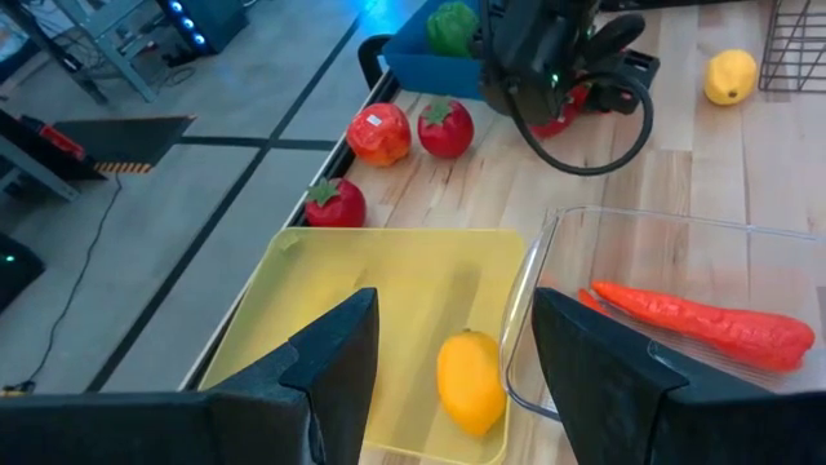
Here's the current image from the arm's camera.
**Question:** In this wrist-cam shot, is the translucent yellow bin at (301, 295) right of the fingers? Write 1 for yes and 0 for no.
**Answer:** 0

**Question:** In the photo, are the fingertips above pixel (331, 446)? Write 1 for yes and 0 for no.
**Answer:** 1

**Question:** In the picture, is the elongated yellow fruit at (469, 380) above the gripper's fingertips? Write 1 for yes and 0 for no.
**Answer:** 0

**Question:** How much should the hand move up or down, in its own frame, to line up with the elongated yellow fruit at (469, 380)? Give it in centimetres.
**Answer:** down 14.9 centimetres

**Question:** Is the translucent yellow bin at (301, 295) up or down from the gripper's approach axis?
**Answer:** down

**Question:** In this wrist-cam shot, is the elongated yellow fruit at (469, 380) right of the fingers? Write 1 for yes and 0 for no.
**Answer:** 1

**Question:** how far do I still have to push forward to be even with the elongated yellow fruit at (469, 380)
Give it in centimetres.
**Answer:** 15.6 centimetres

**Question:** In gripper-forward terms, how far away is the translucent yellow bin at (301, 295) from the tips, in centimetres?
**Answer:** 31.1 centimetres

